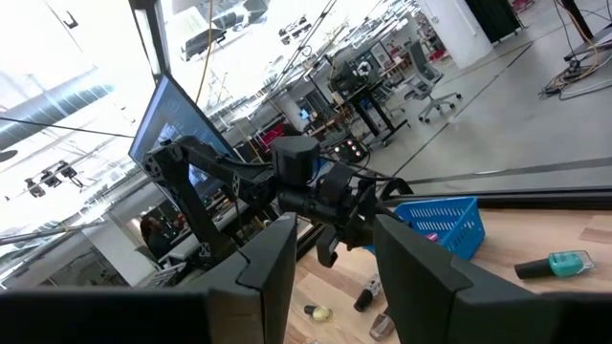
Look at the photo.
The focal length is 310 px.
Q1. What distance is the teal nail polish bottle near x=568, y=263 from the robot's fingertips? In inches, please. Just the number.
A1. 12.5

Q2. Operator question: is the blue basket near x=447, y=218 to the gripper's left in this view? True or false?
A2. false

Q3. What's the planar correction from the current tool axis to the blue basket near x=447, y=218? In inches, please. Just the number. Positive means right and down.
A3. (7.9, 6.8)

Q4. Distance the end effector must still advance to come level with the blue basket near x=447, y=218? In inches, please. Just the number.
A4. 12.6

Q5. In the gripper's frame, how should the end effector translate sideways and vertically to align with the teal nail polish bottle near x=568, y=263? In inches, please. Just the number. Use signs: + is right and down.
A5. (9.6, 5.2)

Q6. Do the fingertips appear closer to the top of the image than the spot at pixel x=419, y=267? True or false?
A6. true

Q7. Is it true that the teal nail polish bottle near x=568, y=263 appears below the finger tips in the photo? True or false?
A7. true

